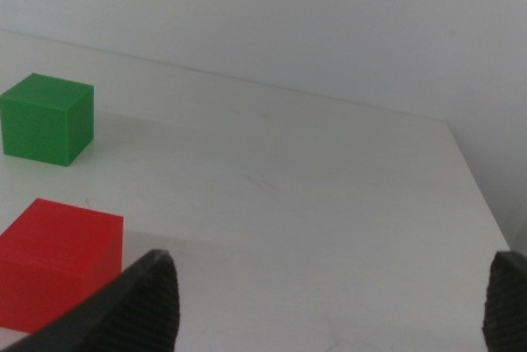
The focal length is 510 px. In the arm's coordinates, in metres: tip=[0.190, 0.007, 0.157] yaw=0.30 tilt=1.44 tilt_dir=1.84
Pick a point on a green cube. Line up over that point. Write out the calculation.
Green cube: pixel (45, 117)
Where the gripper would land: below the image
Error right in the image ~ -0.187 m
Error up in the image ~ 0.275 m
Image right, in the arm's axes = (cos(yaw), sin(yaw)) = (cos(0.30), sin(0.30)) = (0.955, 0.296)
Image up, in the arm's axes = (-sin(yaw), cos(yaw)) = (-0.296, 0.955)
Move = error right * image right + error up * image up = -0.187 * (0.955, 0.296) + 0.275 * (-0.296, 0.955) = (-0.260, 0.207) m
Goal = tip + move = (0.190, 0.007) + (-0.260, 0.207) = (-0.070, 0.214) m
Distance to move = sqrt((-0.260)**2 + 0.207**2) = 0.332 m
Lined up before the move (within 0.02 m)? 0.332 >= 0.02, so no
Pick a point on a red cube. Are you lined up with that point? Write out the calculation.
Red cube: pixel (53, 259)
Where the gripper would land: below the image
Error right in the image ~ -0.112 m
Error up in the image ~ 0.114 m
Image right, in the arm's axes = (cos(yaw), sin(yaw)) = (cos(0.30), sin(0.30)) = (0.955, 0.296)
Image up, in the arm's axes = (-sin(yaw), cos(yaw)) = (-0.296, 0.955)
Move = error right * image right + error up * image up = -0.112 * (0.955, 0.296) + 0.114 * (-0.296, 0.955) = (-0.141, 0.076) m
Goal = tip + move = (0.190, 0.007) + (-0.141, 0.076) = (0.049, 0.083) m
Distance to move = sqrt((-0.141)**2 + 0.076**2) = 0.160 m
Lined up (within 0.02 m)? 0.160 >= 0.02, so no
